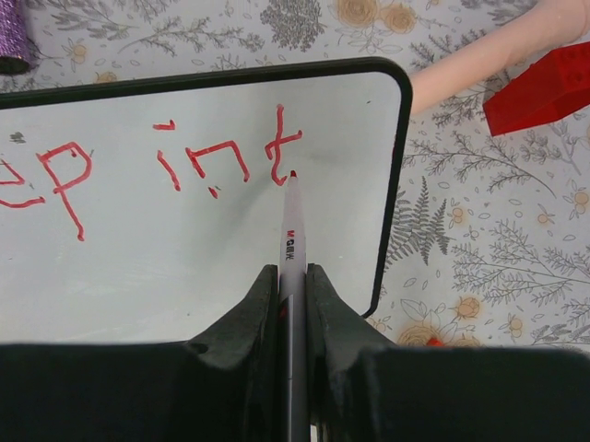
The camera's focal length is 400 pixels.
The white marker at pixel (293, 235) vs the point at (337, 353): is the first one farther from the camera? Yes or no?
yes
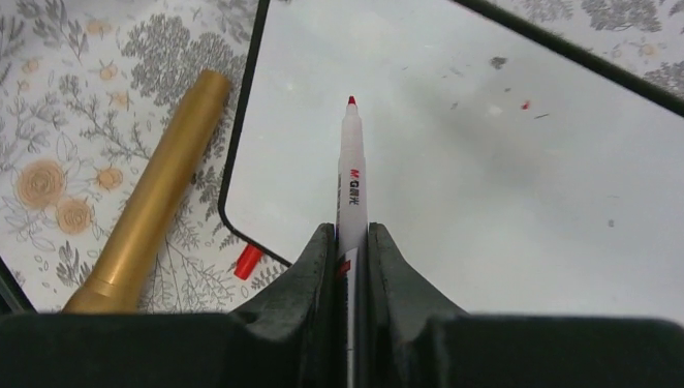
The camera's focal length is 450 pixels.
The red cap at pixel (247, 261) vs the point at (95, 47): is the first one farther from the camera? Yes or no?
no
